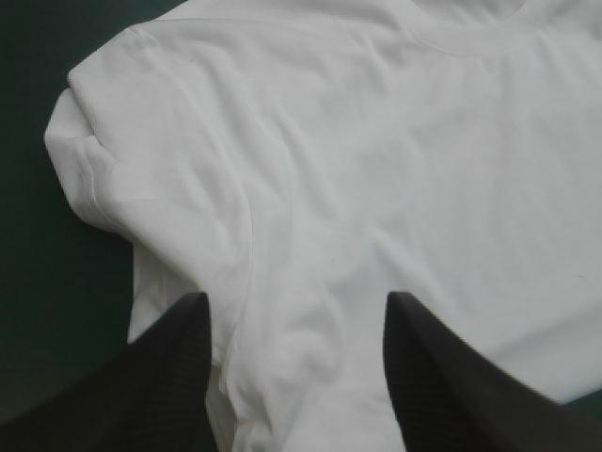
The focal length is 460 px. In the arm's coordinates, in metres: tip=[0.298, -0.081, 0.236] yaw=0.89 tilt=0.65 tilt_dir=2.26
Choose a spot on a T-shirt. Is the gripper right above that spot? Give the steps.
T-shirt: at (376, 169)
Where the gripper would land: (265, 330)
Error right in the image ≈ 0.075 m
Error up in the image ≈ 0.098 m
Image right, in the arm's axes = (cos(yaw), sin(yaw)) = (cos(0.89), sin(0.89)) = (0.629, 0.777)
Image up, in the arm's axes = (-sin(yaw), cos(yaw)) = (-0.777, 0.629)
Move = error right · image right + error up · image up = 0.075 · (0.629, 0.777) + 0.098 · (-0.777, 0.629) = (-0.029, 0.120) m
Target = tip + move = (0.298, -0.081) + (-0.029, 0.120) = (0.269, 0.039) m
Distance to move = √((-0.029)² + 0.120²) = 0.123 m
Lined up (within 0.02 m)? 0.123 ≥ 0.02, so no
